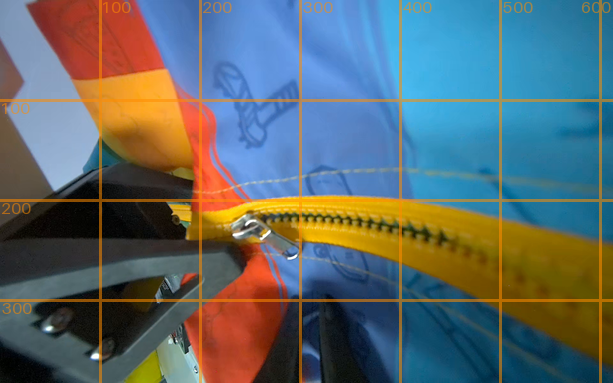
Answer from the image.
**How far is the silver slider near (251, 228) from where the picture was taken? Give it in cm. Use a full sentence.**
The silver slider near (251, 228) sits 9.0 cm from the camera.

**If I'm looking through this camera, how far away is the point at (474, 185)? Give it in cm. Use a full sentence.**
The range from the camera to the point at (474, 185) is 4.8 cm.

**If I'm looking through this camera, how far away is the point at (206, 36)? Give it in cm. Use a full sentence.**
Relative to the camera, the point at (206, 36) sits at a depth of 6.6 cm.

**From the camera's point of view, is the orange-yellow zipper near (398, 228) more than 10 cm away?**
no

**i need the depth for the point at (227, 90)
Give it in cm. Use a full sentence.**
The camera's distance to the point at (227, 90) comes out to 7.1 cm.

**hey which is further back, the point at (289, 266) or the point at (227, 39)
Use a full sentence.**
Of the point at (289, 266) and the point at (227, 39), the one with the larger depth is the point at (289, 266).

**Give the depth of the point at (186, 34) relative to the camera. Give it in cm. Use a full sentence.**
The point at (186, 34) has a depth from the camera of 6.9 cm.

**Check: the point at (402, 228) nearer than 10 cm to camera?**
yes

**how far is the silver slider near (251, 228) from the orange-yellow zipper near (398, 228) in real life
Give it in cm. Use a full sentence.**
distance from the orange-yellow zipper near (398, 228) to the silver slider near (251, 228) is roughly 5.7 cm

